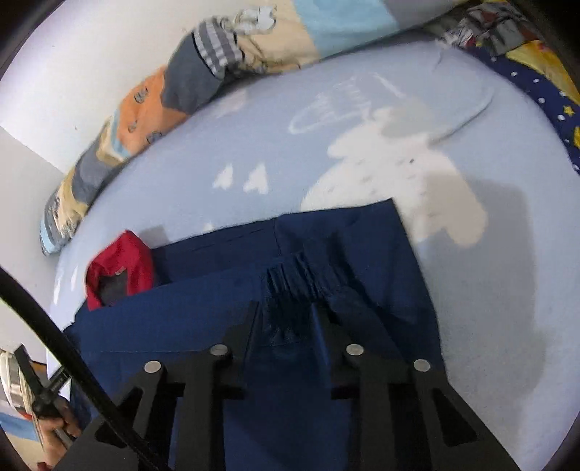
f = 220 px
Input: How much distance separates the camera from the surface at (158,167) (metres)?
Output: 0.241 m
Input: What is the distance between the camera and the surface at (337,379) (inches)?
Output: 2.5 in
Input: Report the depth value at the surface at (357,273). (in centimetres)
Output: 10.8 cm
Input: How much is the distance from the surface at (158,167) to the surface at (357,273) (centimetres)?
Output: 26.9 cm
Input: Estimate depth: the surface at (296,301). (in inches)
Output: 4.4 in
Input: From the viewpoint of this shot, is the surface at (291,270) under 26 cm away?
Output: yes
